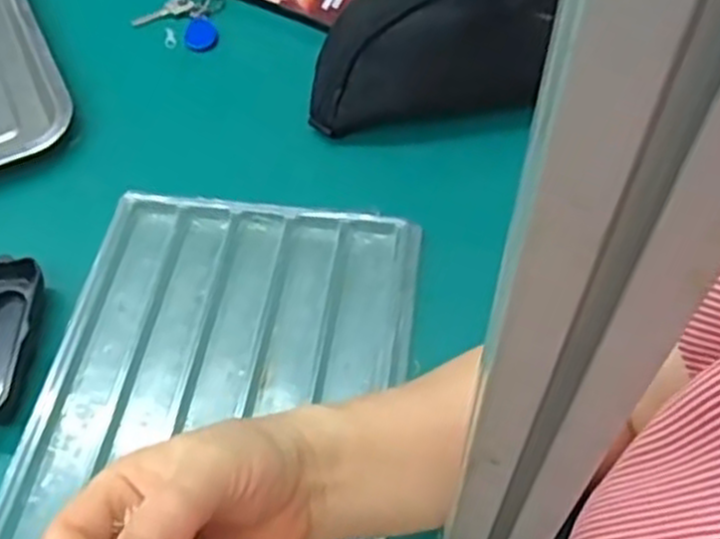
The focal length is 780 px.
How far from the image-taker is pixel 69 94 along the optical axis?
593 millimetres

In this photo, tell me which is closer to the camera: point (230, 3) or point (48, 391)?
point (48, 391)

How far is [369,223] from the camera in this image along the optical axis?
0.518 m

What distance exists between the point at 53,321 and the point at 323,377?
0.185 m

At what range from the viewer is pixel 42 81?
1.964 feet

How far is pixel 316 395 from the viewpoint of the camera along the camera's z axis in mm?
463

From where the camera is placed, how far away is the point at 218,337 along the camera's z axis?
48.8cm

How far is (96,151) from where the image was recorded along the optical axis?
59.6 centimetres

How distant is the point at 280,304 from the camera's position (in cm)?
50.0

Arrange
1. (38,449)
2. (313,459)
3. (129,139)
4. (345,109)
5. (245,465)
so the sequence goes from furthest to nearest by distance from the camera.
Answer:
(129,139) > (345,109) > (38,449) > (313,459) > (245,465)

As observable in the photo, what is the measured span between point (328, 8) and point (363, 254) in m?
0.241

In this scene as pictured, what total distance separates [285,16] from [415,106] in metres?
0.161

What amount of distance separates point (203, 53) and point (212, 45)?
0.42 inches

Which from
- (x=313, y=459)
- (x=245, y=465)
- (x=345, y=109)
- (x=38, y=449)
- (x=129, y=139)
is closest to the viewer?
(x=245, y=465)

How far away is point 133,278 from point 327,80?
19.9 centimetres

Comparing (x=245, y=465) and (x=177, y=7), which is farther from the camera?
(x=177, y=7)

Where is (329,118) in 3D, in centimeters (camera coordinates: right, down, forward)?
(-2.3, -10.7, 55.5)

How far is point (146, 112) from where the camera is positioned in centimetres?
62.1

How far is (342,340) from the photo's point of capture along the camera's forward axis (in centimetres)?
48.4

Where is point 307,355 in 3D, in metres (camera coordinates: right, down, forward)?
(-0.033, 0.053, 0.479)

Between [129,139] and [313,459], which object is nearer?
[313,459]

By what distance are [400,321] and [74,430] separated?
20.8 cm

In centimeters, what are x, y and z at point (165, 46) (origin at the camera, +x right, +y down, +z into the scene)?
(-16.1, -18.4, 63.8)
